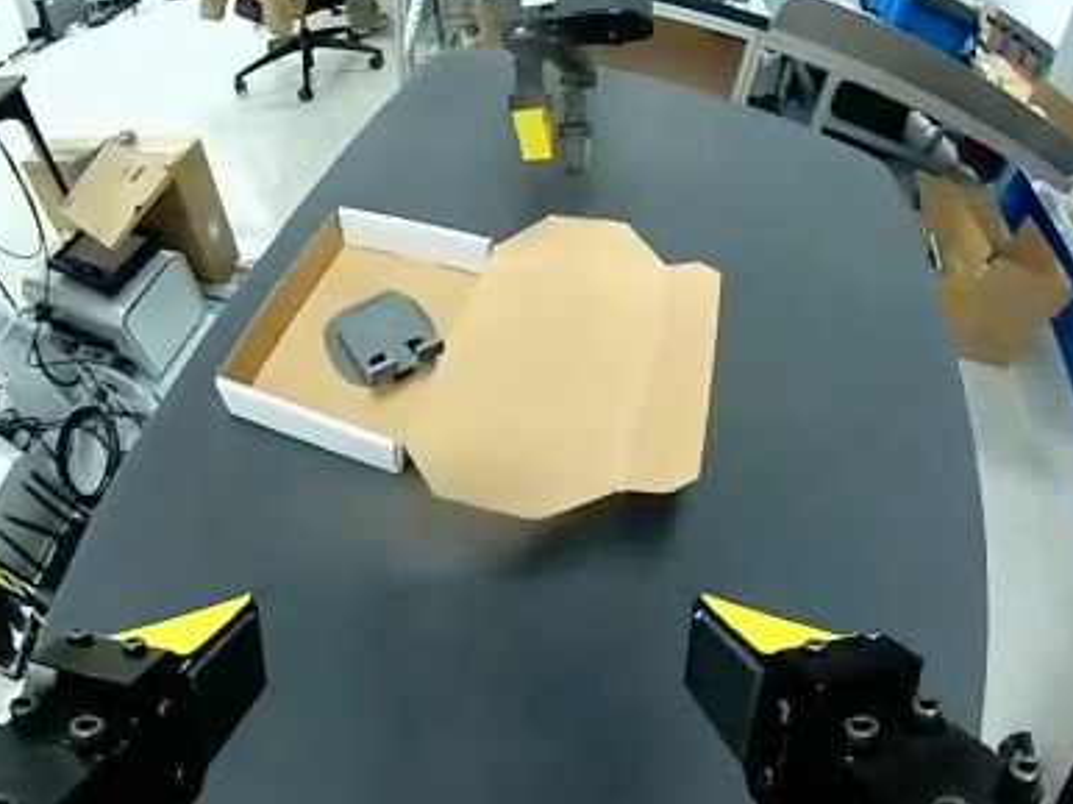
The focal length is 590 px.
Q: The brown lid is how far from the camera?
A: 379 mm
Q: The dark grey metal phone stand is how far from the camera?
A: 434 mm
Q: The brown lid: how wide?
A: 173 mm
Q: Can you estimate how wide the dark grey metal phone stand actually is?
A: 82 mm
Q: Give the 3D distance separating the brown lid at (565, 368) and the dark grey metal phone stand at (385, 329).
A: 143 mm
